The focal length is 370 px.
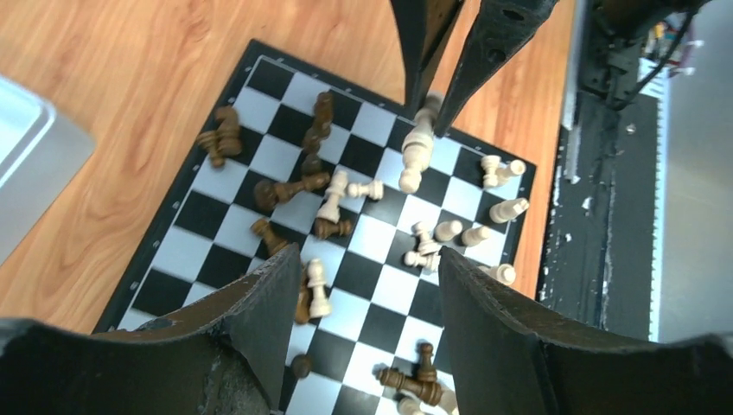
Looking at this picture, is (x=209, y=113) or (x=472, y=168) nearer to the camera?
(x=209, y=113)

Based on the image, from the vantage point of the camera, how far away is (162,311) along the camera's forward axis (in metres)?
0.262

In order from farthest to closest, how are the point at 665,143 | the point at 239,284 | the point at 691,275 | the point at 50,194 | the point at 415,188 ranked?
the point at 665,143, the point at 691,275, the point at 50,194, the point at 415,188, the point at 239,284

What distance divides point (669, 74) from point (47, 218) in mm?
635

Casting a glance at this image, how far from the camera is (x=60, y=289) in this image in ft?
0.870

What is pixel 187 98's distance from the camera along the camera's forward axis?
0.313 meters

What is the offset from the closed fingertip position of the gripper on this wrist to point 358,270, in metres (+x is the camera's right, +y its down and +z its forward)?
(-0.010, 0.029, 0.147)

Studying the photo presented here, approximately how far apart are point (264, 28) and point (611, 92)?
0.365 metres

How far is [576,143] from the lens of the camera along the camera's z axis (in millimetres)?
390

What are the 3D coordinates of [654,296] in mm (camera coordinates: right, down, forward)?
(280, 84, 367)

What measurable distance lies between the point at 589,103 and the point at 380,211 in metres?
0.274

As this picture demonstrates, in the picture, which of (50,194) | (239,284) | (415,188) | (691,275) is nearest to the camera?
(239,284)

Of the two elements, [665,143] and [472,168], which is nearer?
[472,168]

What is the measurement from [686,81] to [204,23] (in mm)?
538

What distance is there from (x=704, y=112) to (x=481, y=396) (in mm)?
528

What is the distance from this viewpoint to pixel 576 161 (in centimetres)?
38.6

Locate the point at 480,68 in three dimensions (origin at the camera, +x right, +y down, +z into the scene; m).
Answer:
(0.048, -0.064, 0.166)

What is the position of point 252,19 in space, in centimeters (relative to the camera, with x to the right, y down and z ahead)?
(-11.1, -17.6, 34.1)

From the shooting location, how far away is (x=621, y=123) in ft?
1.331

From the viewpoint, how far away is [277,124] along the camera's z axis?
12.11 inches

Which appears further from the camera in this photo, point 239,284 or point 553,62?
point 553,62

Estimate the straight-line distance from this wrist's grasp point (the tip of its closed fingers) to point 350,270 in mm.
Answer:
150

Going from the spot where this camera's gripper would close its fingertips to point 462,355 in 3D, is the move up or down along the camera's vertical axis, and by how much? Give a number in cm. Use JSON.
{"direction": "down", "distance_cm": 2.5}

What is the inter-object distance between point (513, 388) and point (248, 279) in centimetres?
7.3

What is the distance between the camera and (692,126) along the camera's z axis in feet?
1.407

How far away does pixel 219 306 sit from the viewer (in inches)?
3.37

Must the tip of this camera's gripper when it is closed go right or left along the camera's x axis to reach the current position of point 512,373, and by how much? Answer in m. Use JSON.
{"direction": "right", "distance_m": 0.029}
